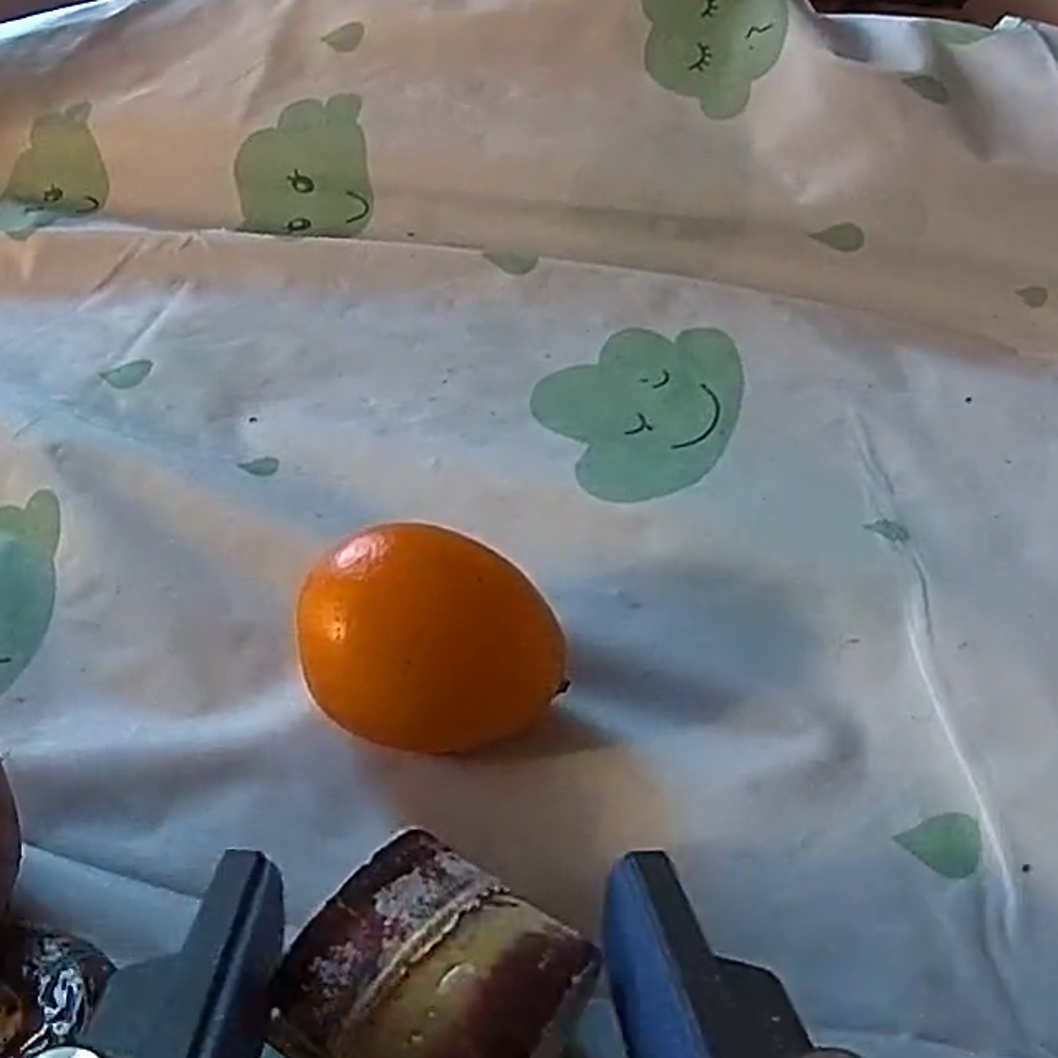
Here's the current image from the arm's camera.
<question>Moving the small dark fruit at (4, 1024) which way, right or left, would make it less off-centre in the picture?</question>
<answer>right</answer>
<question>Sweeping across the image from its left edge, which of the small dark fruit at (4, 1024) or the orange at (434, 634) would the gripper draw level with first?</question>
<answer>the small dark fruit</answer>
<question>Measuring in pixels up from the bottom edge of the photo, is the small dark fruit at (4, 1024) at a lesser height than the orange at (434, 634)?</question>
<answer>yes</answer>
